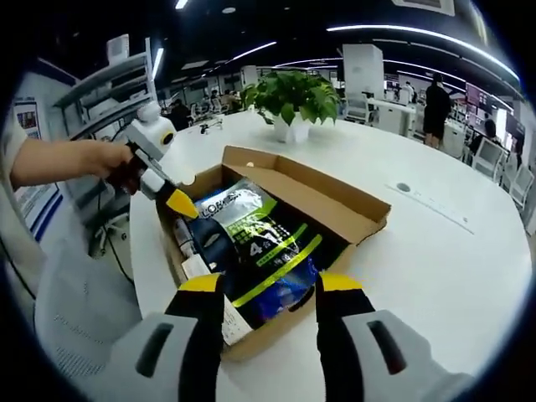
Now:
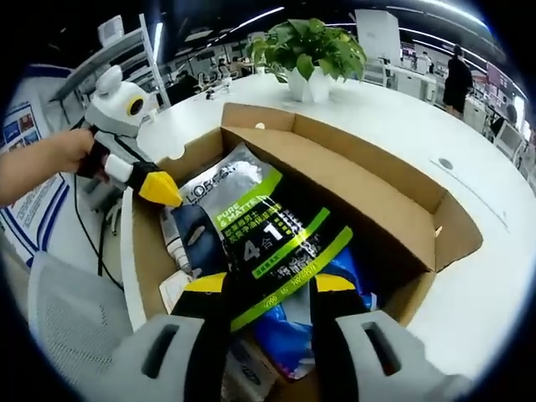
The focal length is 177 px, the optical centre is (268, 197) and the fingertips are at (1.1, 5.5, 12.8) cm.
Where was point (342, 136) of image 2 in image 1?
[313, 173]
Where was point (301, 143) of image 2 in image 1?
[282, 178]
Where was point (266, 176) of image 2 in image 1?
[265, 202]
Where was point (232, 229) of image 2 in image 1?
[241, 235]
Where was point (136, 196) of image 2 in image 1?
[163, 205]
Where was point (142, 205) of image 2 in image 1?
[164, 213]
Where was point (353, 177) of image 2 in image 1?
[319, 202]
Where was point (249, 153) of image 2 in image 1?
[251, 184]
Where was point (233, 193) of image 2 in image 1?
[240, 212]
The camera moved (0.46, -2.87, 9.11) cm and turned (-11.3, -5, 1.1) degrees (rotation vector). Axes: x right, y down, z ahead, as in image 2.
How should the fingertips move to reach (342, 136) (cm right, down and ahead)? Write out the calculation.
In image 1: (313, 173)
Lens distortion: too large to triangulate
Depth by eye ≈ 25.1 cm
Right of the camera ≈ 11.8 cm
Down from the camera ≈ -9.7 cm
Offset = (right, down, depth) − fingertips = (11.8, -9.7, 25.1) − (1.1, 5.5, 12.8) = (10.7, -15.2, 12.3) cm
Between the fingers? no
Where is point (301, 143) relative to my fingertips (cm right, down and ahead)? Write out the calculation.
In image 1: (282, 178)
Lens distortion: small
Corrected for the turn = (282, 178) rotated by (11.3, 5, -1.1) degrees = (298, 141)
Shift in x = 298 − 301 = -3 px, too small to triangulate
Depth by eye ≈ 25.5 cm
Right of the camera ≈ 5.0 cm
Down from the camera ≈ -8.2 cm
Offset = (right, down, depth) − fingertips = (5.0, -8.2, 25.5) − (1.1, 5.5, 12.8) = (3.9, -13.7, 12.7) cm
Between the fingers? no
